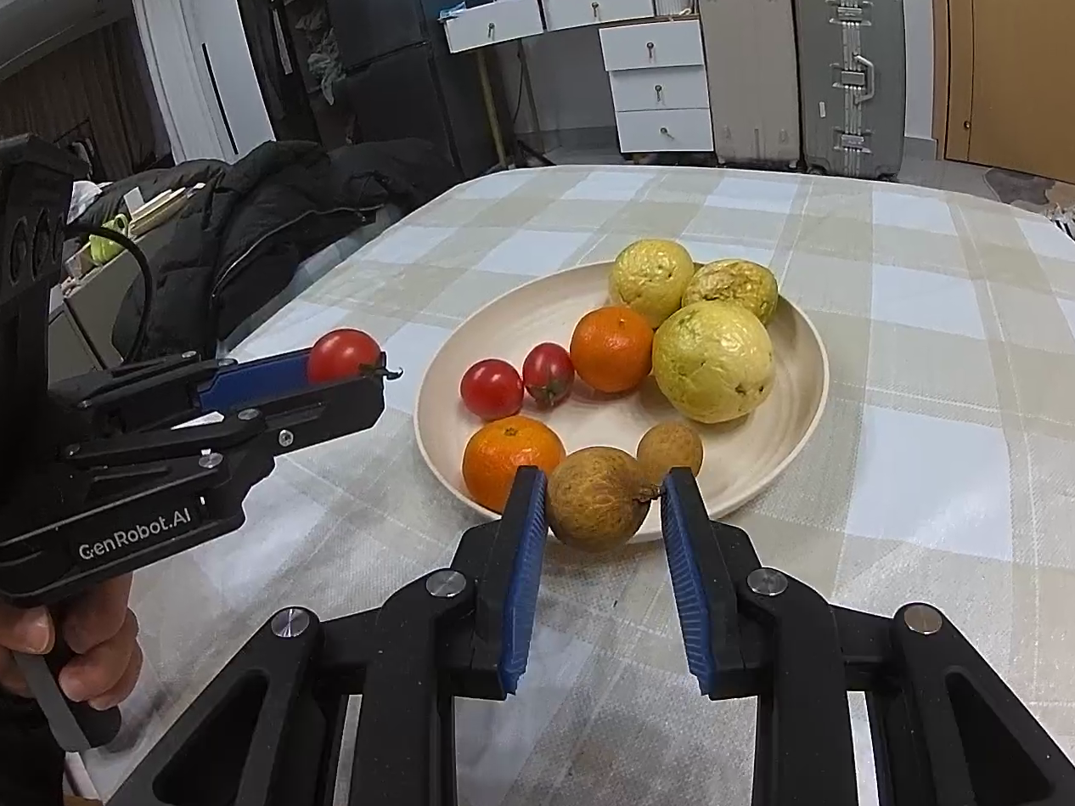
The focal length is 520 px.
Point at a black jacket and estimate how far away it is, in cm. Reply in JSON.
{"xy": [278, 205], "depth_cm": 69.4}
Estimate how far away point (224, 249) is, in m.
0.624
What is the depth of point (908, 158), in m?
1.826
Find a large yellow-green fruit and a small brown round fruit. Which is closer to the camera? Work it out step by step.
Large yellow-green fruit: at (712, 355), depth ≈ 21.6 cm
Small brown round fruit: at (599, 493), depth ≈ 11.9 cm
Depths: 11.9 < 21.6
Answer: small brown round fruit
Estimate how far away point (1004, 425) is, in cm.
21.0
